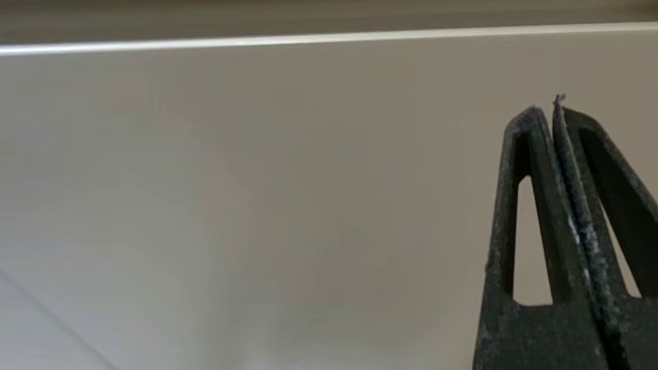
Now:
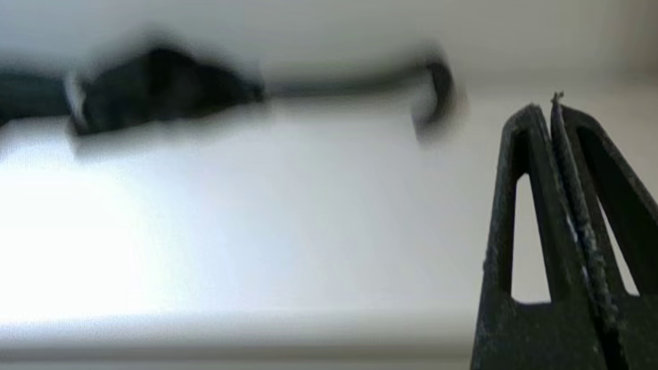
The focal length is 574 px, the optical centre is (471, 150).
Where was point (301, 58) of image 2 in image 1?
out of view
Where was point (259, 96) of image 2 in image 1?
out of view
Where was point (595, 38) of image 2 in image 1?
out of view
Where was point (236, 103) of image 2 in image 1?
out of view
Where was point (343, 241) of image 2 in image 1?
out of view
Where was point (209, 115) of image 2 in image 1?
out of view
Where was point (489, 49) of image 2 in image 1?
out of view
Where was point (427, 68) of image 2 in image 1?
out of view
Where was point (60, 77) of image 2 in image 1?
out of view
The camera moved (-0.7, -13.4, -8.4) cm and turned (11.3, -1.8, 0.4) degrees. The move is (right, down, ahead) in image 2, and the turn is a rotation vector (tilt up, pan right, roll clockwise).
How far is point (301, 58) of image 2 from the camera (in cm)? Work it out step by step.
Same point in image 1: out of view, so can't triangulate
Estimated depth ≈ 60.0 cm
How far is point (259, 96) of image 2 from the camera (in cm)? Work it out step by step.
Same point in image 1: out of view, so can't triangulate
Estimated depth ≈ 52.1 cm
